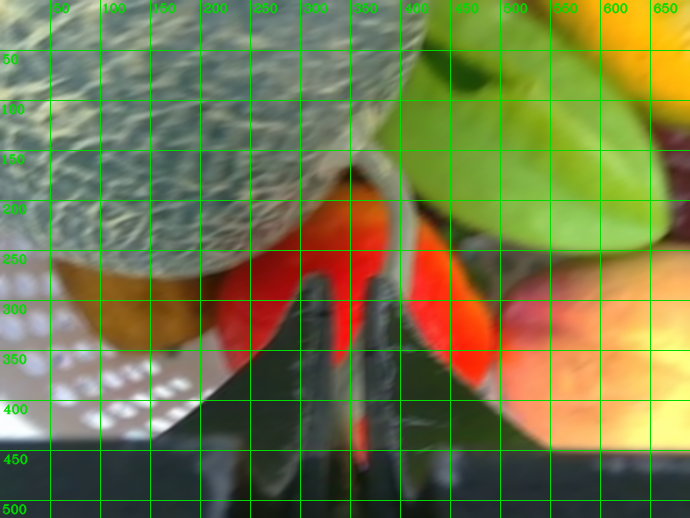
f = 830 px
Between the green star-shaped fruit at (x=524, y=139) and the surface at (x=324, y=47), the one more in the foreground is the surface at (x=324, y=47).
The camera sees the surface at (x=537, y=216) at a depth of 207 mm.
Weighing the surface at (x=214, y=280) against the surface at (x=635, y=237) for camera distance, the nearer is the surface at (x=635, y=237).
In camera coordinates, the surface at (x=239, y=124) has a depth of 143 mm.
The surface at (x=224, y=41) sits 136 mm from the camera.
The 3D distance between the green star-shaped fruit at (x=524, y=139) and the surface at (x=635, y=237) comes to 38 mm.
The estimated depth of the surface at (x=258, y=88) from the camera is 141 mm.
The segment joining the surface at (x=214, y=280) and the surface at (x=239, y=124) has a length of 107 mm.
